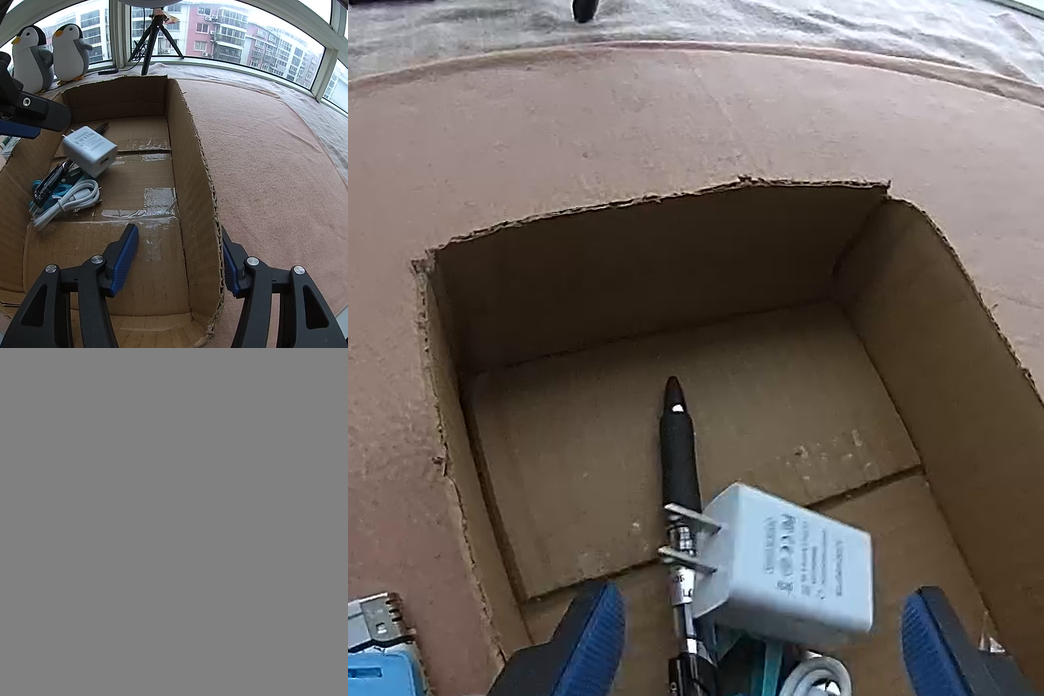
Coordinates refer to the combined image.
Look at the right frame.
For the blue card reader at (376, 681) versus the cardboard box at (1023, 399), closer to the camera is the blue card reader.
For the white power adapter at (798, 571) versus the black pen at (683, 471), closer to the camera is the white power adapter.
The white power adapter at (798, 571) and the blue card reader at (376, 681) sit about 12.5 cm from each other.
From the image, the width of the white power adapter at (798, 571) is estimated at 5.1 cm.
